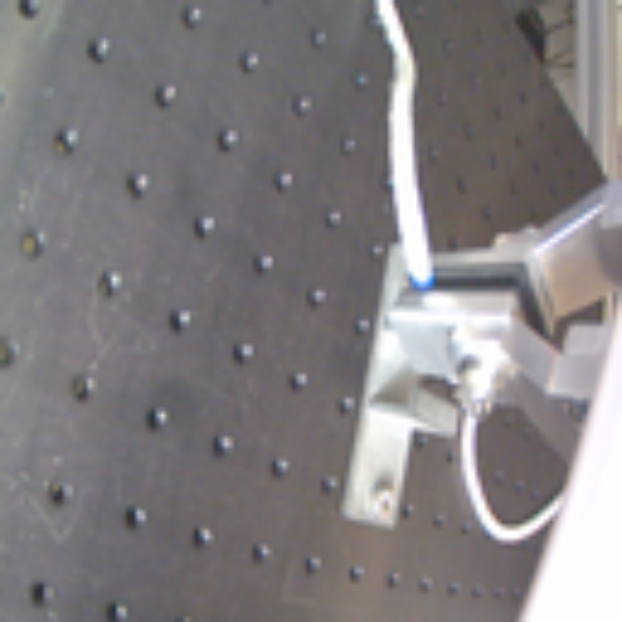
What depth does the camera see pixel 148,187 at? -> 0.153 m
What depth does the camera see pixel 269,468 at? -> 0.180 m
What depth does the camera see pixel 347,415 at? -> 0.202 m
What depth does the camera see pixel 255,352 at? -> 0.177 m
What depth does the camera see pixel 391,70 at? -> 0.219 m
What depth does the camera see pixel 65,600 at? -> 0.135 m
